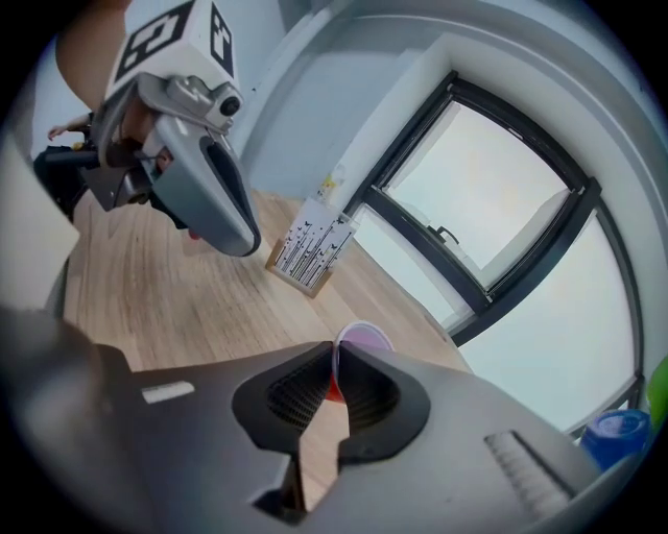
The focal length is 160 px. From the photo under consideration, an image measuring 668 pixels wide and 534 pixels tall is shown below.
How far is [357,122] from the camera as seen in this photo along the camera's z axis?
1.671 ft

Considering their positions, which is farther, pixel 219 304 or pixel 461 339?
pixel 461 339

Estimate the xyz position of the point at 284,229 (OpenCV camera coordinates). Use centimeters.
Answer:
(-12.9, -8.4, 38.1)

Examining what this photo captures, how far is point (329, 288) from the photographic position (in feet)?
1.038

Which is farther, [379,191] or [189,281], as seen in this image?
[379,191]

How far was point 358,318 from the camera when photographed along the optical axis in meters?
0.298

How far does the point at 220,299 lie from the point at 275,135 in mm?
1102

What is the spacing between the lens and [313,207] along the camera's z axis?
0.764 feet

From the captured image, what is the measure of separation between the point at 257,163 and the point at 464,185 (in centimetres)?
128.3

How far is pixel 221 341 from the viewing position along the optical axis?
0.144m

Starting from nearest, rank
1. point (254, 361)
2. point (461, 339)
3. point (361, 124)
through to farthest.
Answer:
point (254, 361) → point (361, 124) → point (461, 339)

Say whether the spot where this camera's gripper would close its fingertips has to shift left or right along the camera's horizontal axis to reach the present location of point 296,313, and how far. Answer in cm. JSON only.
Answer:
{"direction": "left", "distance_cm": 5.3}

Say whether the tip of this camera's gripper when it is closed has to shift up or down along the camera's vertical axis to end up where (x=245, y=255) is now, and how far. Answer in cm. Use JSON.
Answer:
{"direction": "up", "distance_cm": 5.9}

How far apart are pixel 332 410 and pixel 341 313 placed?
0.524 ft

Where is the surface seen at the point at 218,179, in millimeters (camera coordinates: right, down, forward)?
(-77, -55, 82)

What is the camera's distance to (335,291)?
0.320m

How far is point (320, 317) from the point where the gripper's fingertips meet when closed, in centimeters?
15.0

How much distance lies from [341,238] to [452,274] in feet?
2.269

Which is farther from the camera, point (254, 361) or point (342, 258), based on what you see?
point (342, 258)

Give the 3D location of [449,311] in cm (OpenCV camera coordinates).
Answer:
(59.7, 25.3, 70.9)

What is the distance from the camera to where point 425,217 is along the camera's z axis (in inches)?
29.81

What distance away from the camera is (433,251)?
2.295 ft

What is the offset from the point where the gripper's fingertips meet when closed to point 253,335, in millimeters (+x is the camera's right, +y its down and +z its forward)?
(-95, 36, 65)

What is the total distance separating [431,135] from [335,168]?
60.8 centimetres

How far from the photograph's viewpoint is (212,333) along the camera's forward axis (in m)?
0.144

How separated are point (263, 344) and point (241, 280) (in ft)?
0.335

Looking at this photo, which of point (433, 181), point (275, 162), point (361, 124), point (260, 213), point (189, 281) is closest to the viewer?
point (189, 281)
